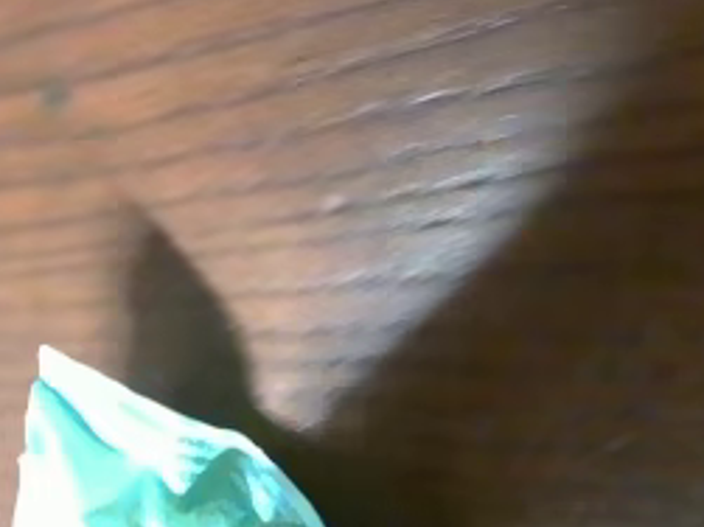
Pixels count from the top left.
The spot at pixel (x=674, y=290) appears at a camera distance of 7.8 centimetres.
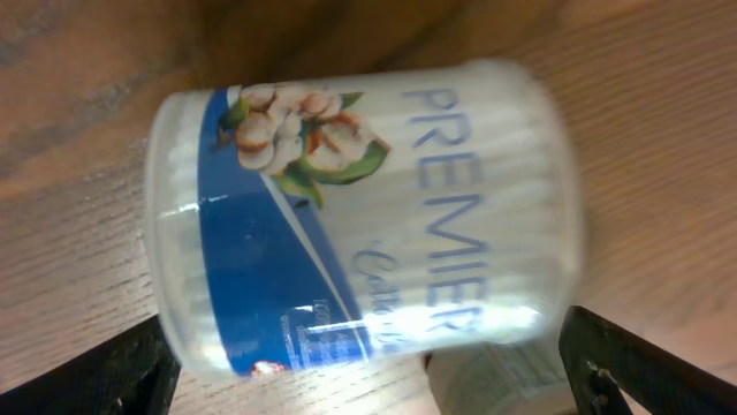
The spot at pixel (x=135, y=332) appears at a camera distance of 7.9 centimetres.
